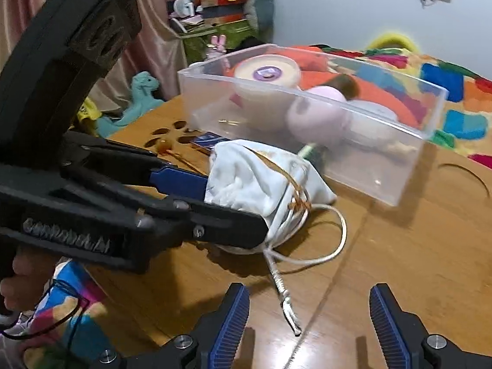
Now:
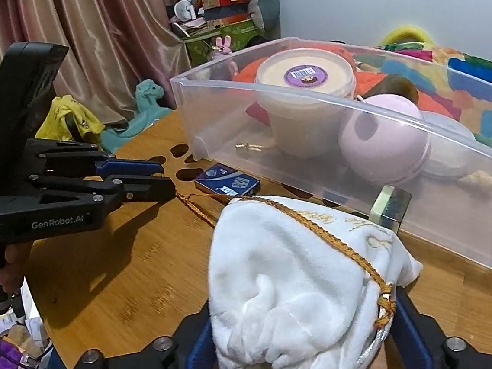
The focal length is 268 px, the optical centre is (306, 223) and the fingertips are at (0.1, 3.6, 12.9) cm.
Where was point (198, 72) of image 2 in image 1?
[198, 67]
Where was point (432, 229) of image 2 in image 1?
[350, 178]
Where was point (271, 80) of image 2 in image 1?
[244, 75]
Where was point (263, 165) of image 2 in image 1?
[238, 134]
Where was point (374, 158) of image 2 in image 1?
[305, 126]
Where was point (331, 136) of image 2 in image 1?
[282, 114]
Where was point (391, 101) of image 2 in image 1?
[327, 90]
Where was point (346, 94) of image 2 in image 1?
[292, 85]
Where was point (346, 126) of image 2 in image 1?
[291, 106]
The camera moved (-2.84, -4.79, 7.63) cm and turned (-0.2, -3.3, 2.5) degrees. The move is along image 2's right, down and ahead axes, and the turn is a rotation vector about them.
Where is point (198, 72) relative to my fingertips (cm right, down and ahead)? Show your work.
Same point in image 1: (198, 67)
Lens distortion: too large to triangulate
Depth by eye ≈ 17.6 cm
Right of the camera ≈ -8.6 cm
Down from the camera ≈ -12.1 cm
From the fingertips = (right, down, depth) − fingertips = (-8.6, -12.1, 17.6) − (0.1, 3.6, 12.9) = (-8.7, -15.7, 4.7) cm
Between the fingers? no
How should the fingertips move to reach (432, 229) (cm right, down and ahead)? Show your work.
Same point in image 1: (350, 178)
Lens distortion: too large to triangulate
Depth by eye ≈ 14.5 cm
Right of the camera ≈ 7.4 cm
Down from the camera ≈ 0.4 cm
From the fingertips = (right, down, depth) − fingertips = (7.4, 0.4, 14.5) − (0.1, 3.6, 12.9) = (7.3, -3.2, 1.6) cm
Between the fingers? no
